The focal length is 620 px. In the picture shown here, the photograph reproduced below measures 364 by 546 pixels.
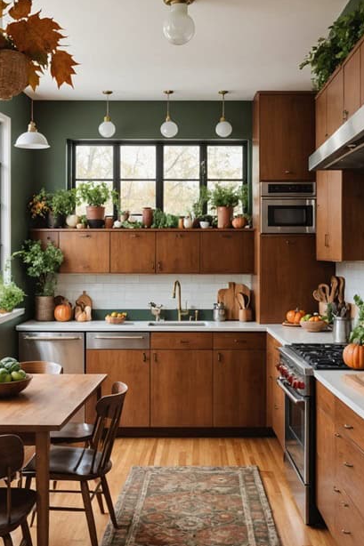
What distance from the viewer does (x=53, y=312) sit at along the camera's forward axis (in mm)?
6276

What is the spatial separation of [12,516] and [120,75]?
3873 millimetres

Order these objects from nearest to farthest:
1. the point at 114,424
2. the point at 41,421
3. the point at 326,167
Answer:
the point at 41,421, the point at 114,424, the point at 326,167

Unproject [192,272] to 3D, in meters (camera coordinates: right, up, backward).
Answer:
(0.11, 0.01, -6.16)

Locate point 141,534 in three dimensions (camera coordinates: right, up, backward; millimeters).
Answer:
(-235, -1542, -3692)

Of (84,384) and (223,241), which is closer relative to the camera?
(84,384)

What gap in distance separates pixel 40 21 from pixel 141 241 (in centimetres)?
365

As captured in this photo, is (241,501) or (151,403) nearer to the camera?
(241,501)

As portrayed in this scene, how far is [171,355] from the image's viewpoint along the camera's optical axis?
5746 millimetres

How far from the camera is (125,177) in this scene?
6505mm

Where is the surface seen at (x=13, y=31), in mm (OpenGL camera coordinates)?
(-694, 998, -2552)

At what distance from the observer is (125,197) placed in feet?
21.4

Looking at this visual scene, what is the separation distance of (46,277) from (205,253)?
161cm

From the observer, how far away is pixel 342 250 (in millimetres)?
4434

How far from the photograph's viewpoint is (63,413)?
10.1 feet

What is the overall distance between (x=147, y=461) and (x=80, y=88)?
3472 mm

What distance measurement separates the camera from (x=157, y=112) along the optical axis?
20.8ft

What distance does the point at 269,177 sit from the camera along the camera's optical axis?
18.9 feet

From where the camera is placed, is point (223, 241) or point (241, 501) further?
point (223, 241)

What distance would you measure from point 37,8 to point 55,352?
3.05 m

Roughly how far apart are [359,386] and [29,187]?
4313 mm

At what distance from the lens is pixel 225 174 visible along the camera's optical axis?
21.3 feet

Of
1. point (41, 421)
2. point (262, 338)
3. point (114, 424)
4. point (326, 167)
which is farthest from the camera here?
point (262, 338)
